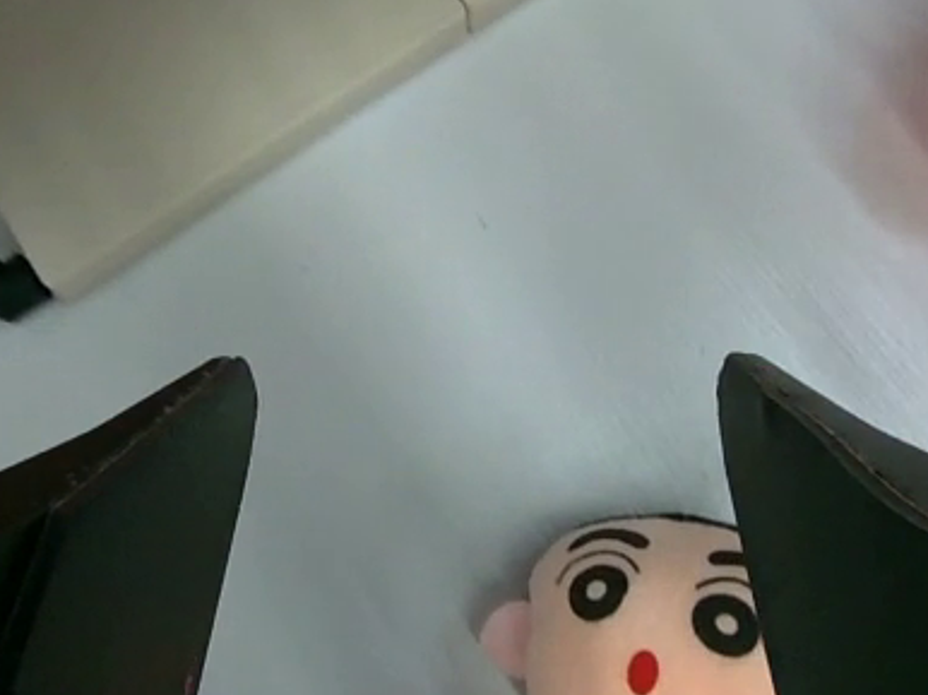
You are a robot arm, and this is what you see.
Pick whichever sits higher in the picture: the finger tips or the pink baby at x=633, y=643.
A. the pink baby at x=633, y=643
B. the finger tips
B
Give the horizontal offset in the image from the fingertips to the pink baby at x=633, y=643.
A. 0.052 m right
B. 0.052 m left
A
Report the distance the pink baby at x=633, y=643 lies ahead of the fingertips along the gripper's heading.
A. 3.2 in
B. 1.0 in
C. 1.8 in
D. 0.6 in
B
